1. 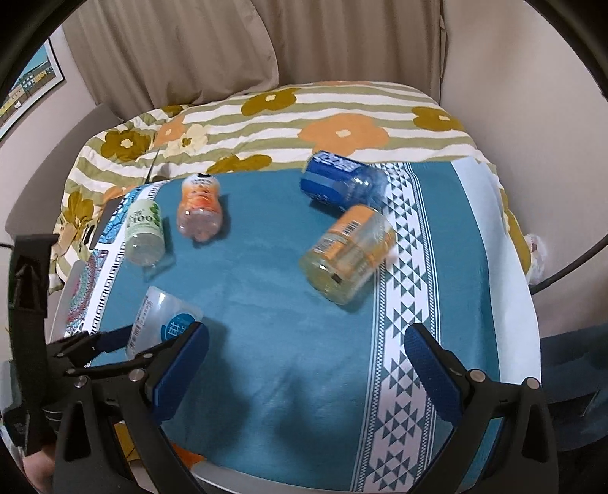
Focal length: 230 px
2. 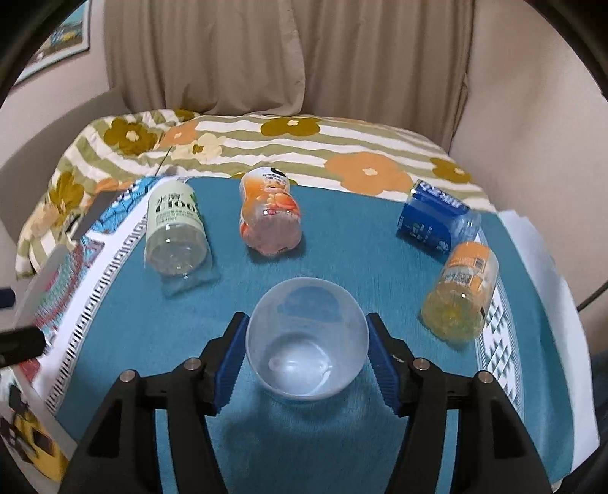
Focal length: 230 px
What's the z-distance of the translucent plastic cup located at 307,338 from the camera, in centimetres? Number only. 12.1
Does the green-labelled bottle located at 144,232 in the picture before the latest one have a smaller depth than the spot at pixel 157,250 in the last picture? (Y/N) N
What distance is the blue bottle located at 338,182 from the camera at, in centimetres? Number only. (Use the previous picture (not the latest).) 23.5
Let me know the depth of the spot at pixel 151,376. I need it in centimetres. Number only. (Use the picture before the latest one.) 6.3
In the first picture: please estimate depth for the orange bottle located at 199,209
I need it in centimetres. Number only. 25.2
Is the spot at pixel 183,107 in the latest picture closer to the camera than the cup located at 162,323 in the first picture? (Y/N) N
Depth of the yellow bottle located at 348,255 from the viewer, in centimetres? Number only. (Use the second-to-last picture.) 18.8
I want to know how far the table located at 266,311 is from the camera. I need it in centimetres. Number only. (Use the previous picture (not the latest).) 23.3
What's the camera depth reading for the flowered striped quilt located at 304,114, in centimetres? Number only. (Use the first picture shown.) 76.4
